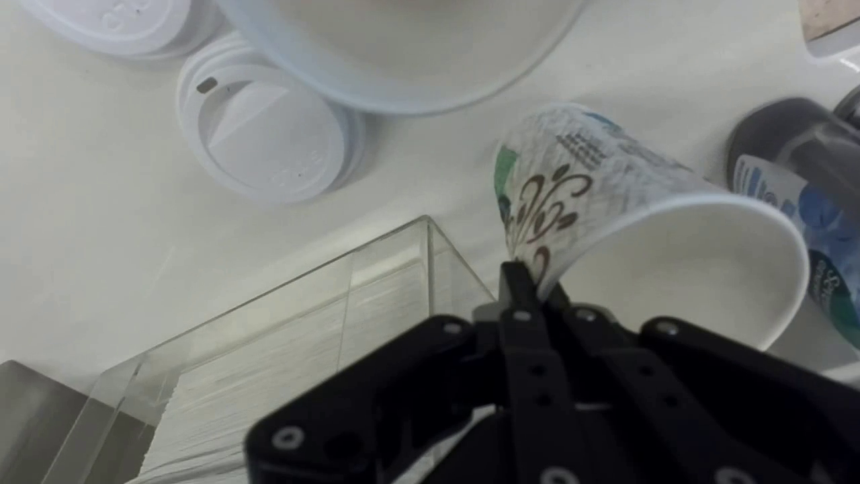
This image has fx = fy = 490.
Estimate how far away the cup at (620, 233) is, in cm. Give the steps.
Actual size ≈ 12.1 cm
Edges: (495, 167), (788, 323)
Size in the image = √((788 − 495)² + (323 − 167)²) = 332 px
Distance = focal length × actual size / size in the image = 490 × 12.1 / 332 = 17.9 cm
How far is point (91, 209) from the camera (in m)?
0.281
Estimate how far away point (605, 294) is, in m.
0.204
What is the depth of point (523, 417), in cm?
8.3
